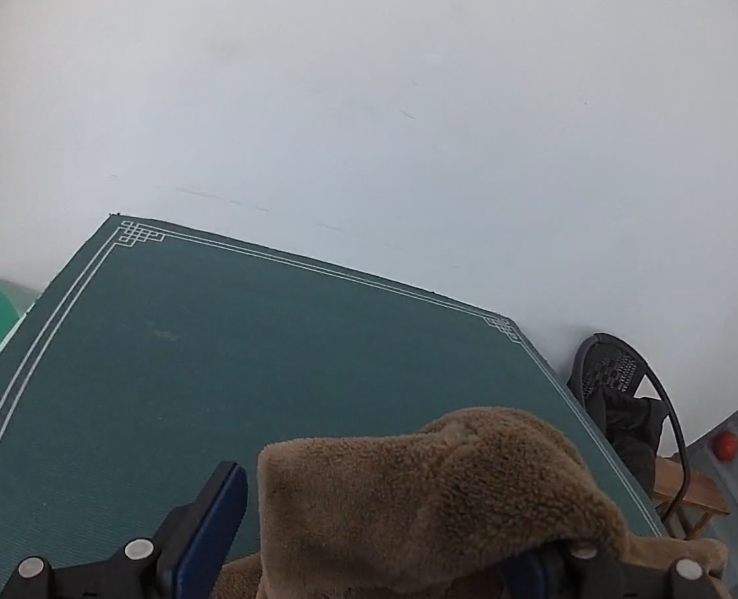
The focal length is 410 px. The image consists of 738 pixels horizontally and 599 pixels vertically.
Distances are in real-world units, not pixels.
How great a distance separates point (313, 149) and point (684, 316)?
120.5 centimetres

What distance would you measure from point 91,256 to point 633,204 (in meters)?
1.010

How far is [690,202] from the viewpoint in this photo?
79.0 centimetres

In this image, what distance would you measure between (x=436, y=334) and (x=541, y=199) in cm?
35.7

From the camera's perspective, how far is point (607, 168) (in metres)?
0.705

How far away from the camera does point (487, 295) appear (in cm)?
81.2

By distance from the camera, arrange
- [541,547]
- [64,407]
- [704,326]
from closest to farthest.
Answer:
[541,547], [64,407], [704,326]

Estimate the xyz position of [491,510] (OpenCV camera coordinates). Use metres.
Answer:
(0.026, 0.043, 0.074)

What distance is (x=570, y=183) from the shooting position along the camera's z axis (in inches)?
27.97

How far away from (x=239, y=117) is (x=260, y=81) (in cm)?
6.2

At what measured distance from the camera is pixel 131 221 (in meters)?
0.549

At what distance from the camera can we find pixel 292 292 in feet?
1.774

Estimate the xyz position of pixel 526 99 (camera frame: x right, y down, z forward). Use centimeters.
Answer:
(26.7, -35.3, 60.5)

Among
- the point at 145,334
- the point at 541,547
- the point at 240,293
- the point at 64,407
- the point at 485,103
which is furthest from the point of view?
the point at 485,103

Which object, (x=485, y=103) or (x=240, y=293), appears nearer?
(x=240, y=293)

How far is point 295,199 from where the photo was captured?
0.628 metres

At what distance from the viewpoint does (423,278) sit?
0.760m

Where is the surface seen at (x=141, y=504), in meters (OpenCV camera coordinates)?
(-0.147, 0.126, 0.206)

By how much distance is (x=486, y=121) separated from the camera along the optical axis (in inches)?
24.39

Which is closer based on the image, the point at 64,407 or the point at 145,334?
the point at 64,407

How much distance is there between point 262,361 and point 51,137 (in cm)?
50.5

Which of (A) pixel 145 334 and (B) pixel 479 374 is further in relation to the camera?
(B) pixel 479 374

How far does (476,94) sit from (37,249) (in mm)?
781
